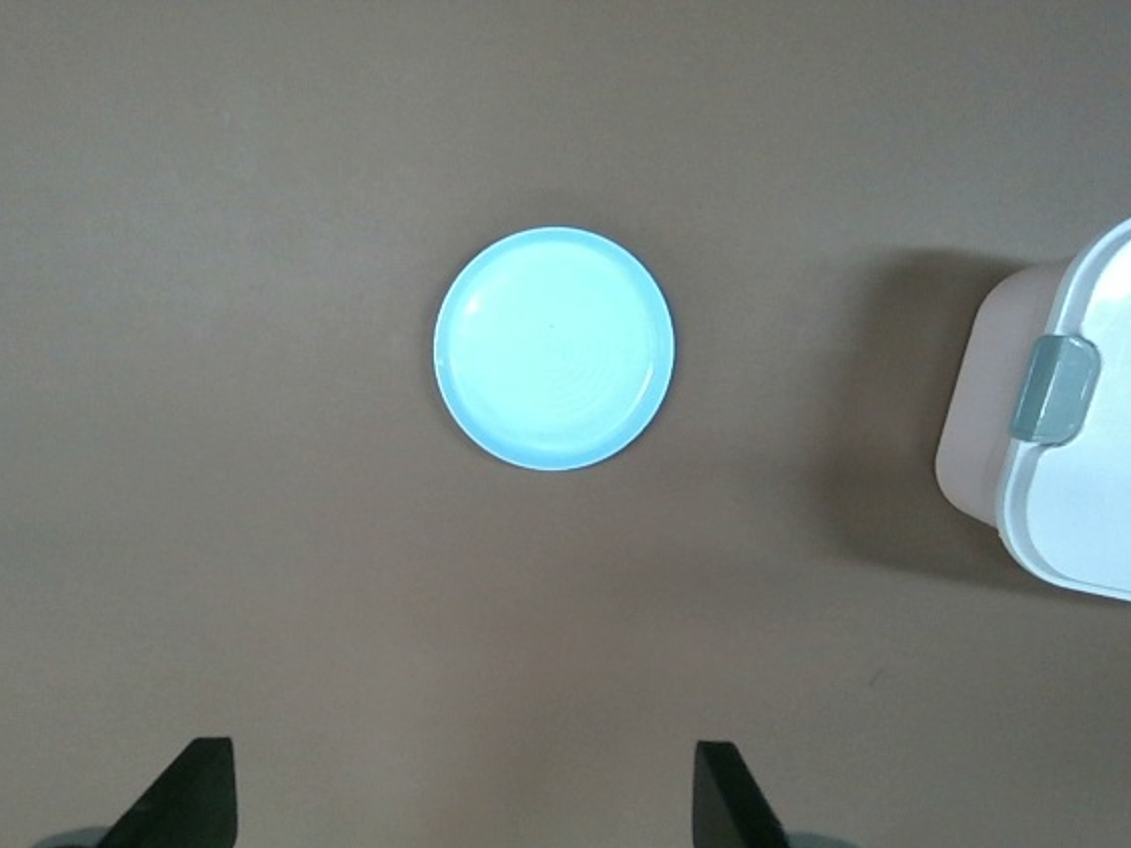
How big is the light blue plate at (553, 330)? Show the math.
Actual size ≈ 18.5 cm
Opposite edges: (554, 228), (554, 469)
Size in the image = 469 − 228 = 241 px
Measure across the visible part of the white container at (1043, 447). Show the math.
Actual size ≈ 21.2 cm
Opposite edges: (1042, 266), (1042, 577)
Size in the image = 577 − 266 = 311 px
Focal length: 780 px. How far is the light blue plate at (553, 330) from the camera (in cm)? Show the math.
Depth = focal length × actual size ÷ size in the image = 780 × 18.5 ÷ 241 = 59.9 cm
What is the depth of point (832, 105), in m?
0.58
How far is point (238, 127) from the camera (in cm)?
59.1
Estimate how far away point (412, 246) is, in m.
0.61
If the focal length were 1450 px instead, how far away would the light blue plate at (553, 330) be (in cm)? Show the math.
Depth = focal length × actual size ÷ size in the image = 1450 × 18.5 ÷ 241 = 111.3 cm
